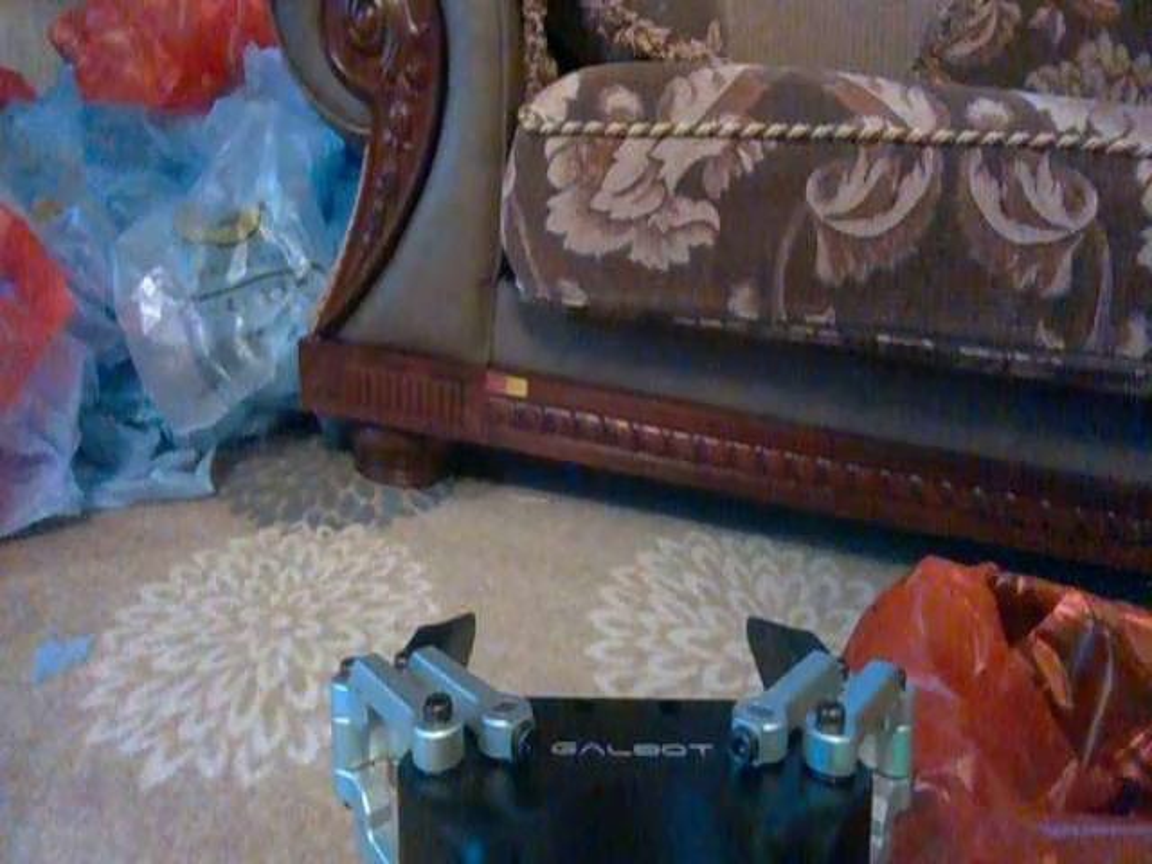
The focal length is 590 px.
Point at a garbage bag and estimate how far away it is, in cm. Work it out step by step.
Pixel: (141, 53)
Opposite edges: (63, 55), (242, 55)
Span in the image = 242 - 63 = 179 px
Physical span ≈ 29.6 cm
Depth = focal length * physical span / span in the image = 590 * 29.6 / 179 = 97.6 cm
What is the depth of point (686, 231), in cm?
63.5
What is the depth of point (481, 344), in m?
0.79
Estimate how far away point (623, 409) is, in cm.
78.0
